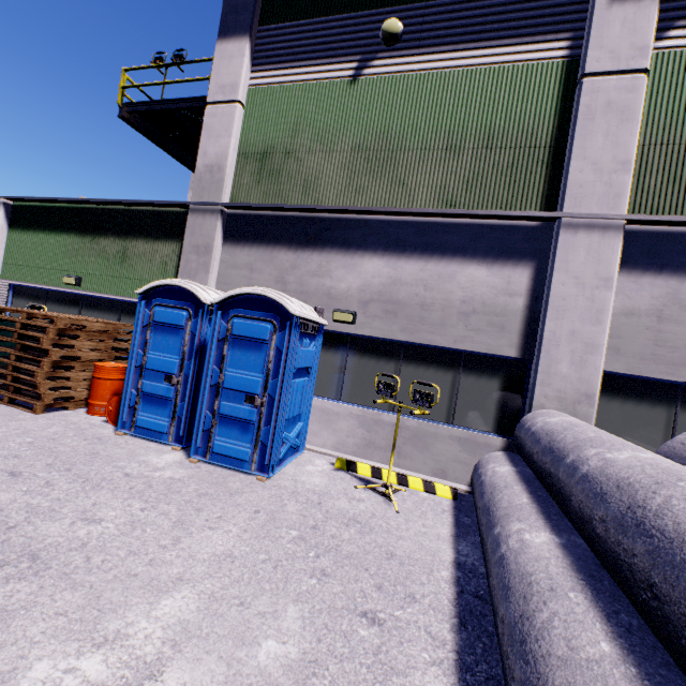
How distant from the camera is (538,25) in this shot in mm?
6438

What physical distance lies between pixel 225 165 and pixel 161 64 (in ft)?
12.3

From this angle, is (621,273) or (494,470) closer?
(494,470)

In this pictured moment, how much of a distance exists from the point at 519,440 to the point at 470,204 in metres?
4.40

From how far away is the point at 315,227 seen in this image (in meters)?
7.57

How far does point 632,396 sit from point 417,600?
5.15 metres

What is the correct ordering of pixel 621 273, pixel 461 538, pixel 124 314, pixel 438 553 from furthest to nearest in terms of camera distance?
pixel 124 314
pixel 621 273
pixel 461 538
pixel 438 553

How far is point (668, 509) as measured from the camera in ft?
6.82

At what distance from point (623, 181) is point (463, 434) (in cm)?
508

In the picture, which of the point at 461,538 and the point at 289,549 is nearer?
the point at 289,549

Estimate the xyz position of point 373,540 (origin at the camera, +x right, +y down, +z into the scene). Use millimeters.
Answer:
(369, 2390, 4145)

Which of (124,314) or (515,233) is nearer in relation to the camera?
(515,233)

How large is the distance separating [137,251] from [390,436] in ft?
26.3

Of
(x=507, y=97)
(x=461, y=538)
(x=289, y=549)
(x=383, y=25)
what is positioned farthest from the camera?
(x=383, y=25)

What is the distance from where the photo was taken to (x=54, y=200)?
9875mm

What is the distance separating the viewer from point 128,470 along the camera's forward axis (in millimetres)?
4965

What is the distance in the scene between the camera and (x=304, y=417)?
21.7 ft

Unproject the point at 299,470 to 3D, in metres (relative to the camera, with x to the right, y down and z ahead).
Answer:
(-0.76, 2.22, 6.00)

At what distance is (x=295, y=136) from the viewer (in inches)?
309

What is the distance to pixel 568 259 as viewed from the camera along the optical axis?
232 inches

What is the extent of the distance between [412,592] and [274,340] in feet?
12.1

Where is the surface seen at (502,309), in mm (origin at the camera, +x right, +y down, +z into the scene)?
(2951, -626, 6359)

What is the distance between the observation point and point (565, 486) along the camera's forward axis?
3314 mm
